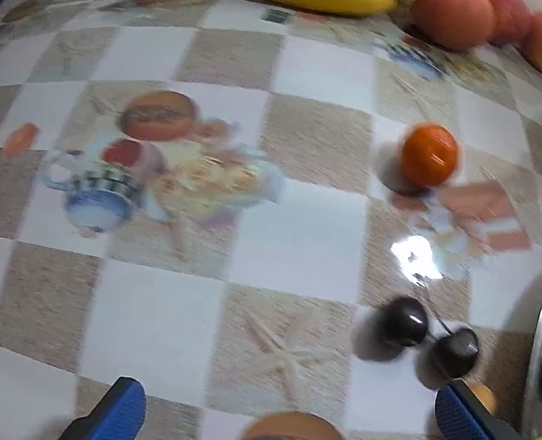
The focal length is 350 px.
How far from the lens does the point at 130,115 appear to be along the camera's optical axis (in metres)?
0.205

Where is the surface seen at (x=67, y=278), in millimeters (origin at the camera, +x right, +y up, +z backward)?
(-110, -27, -163)

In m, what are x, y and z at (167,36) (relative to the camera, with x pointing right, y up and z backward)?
(-0.079, 0.145, -0.237)

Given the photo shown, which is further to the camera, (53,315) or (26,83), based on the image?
(26,83)

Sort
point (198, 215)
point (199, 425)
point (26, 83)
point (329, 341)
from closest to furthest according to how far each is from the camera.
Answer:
1. point (199, 425)
2. point (329, 341)
3. point (198, 215)
4. point (26, 83)

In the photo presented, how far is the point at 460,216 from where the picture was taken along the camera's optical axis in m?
0.191

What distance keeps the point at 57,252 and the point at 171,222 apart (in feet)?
0.225

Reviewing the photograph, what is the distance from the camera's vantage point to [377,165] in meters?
0.200

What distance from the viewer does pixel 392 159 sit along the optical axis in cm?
20.3

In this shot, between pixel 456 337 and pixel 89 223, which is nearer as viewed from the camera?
pixel 456 337

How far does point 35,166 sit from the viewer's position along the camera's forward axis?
0.621 feet

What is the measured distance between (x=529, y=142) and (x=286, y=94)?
198 millimetres

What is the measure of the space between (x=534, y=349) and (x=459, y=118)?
167mm

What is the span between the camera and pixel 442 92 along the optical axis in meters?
0.232

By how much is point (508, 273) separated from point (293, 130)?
0.159 m

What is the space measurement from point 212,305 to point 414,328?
9.6 cm

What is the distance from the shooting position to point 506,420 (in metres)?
0.143

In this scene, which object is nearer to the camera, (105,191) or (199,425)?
(199,425)

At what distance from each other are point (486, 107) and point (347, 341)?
21.7 centimetres

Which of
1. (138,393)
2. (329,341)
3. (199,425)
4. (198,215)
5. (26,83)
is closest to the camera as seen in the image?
(138,393)

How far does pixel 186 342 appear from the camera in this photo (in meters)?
0.155

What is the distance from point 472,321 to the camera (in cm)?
16.6

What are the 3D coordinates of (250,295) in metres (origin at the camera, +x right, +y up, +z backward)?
(-0.010, -0.036, -0.166)
